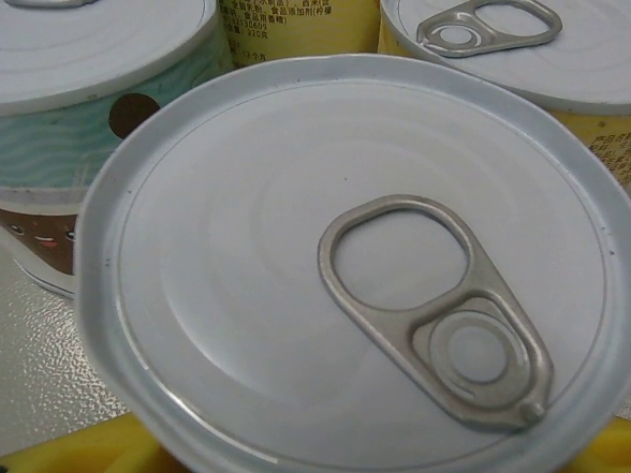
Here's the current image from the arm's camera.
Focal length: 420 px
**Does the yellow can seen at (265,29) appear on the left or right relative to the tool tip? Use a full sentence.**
Relative to my fingers, the yellow can seen at (265,29) is on my left.

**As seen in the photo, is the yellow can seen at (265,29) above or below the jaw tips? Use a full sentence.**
The yellow can seen at (265,29) appears above the jaw tips in the photo.

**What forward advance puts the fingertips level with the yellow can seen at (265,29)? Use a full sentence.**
The gripper's remaining advance to be level with the yellow can seen at (265,29) is 6.1cm.

